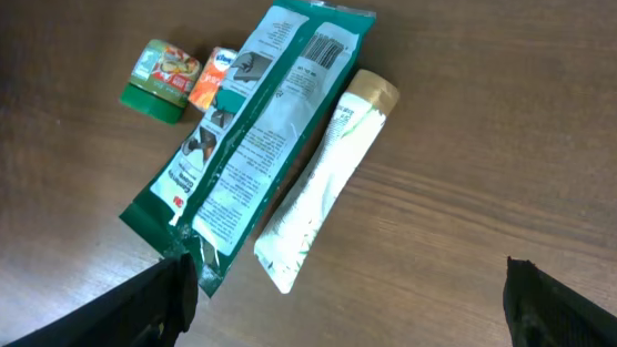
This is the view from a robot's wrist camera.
**Question:** If the pale green packet seen at (194,212) were shoved to the right across the picture, would it head toward the middle or the edge?
**Answer:** the middle

**Question:** Relative to the gripper, which way, right or left in the camera view, is the green-lidded plastic jar's sideways misalignment?
**Answer:** left

